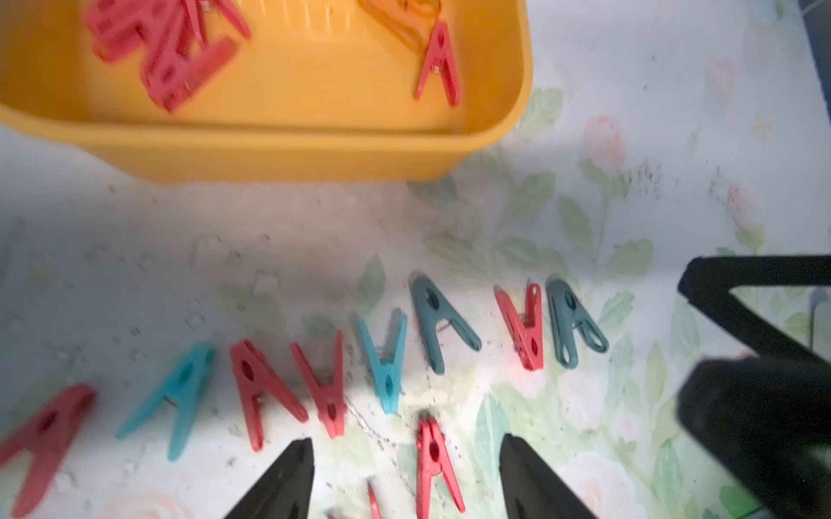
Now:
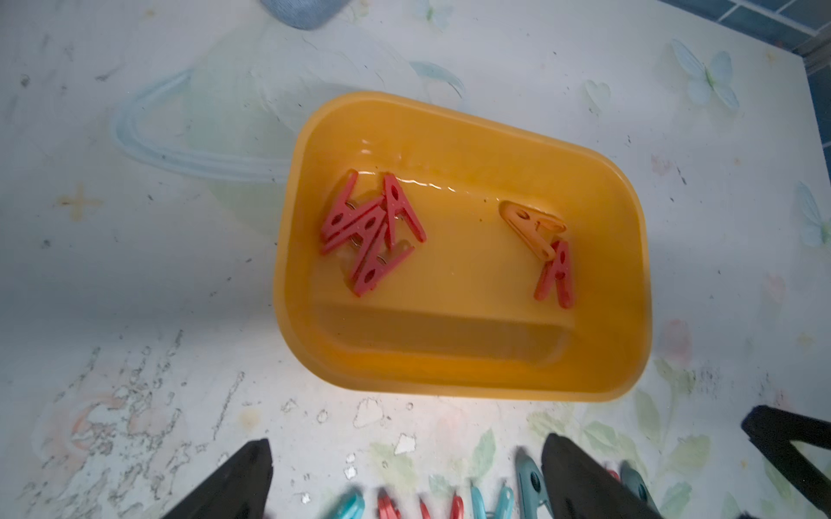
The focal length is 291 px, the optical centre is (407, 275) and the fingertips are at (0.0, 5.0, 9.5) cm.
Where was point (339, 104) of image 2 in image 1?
out of view
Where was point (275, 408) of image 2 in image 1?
[78, 258]
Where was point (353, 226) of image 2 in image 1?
[133, 11]
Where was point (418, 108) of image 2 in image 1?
out of view
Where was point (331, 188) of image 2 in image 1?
out of view
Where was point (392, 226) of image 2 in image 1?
[193, 11]
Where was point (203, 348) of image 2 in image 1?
out of view
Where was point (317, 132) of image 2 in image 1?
out of view
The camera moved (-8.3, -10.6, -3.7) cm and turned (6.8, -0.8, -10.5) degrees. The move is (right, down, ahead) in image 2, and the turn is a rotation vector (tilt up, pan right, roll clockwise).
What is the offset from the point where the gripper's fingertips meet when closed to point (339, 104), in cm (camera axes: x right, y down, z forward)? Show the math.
In image 1: out of view, so can't triangulate
Depth by eye ≈ 17.1 cm
Right of the camera ≈ -4.0 cm
Down from the camera ≈ -9.4 cm
From the fingertips = (right, down, depth) - fingertips = (-4.0, -9.4, 17.1) - (0.0, 5.0, 9.5) = (-4.0, -14.4, 7.6) cm
Would closing now pinch that exact spot? no
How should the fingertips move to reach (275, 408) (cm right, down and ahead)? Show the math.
In image 1: (78, 258)
Lens distortion: small
With the camera's turn undone = (78, 258) rotated by (-6.8, 0.8, 10.5) degrees = (96, 235)
Shift in x = 96 - 275 = -179 px
Pixels from centre = 96 - 407 = -311 px
Depth = (focal length · move right - pixels from centre · move ahead) / shift = (291 · (-8.3) - (-311) · (-3.7)) / (-179) = (-2415.3 - 1150.7) / (-179) = -3566 / (-179) = 19.9 cm
Right of the camera ≈ -8.9 cm
Down from the camera ≈ 8.5 cm
From the fingertips = (right, down, depth) - fingertips = (-8.9, 8.5, 19.9) - (0.0, 5.0, 9.5) = (-8.9, 3.5, 10.4) cm
Would closing now pinch that exact spot? no
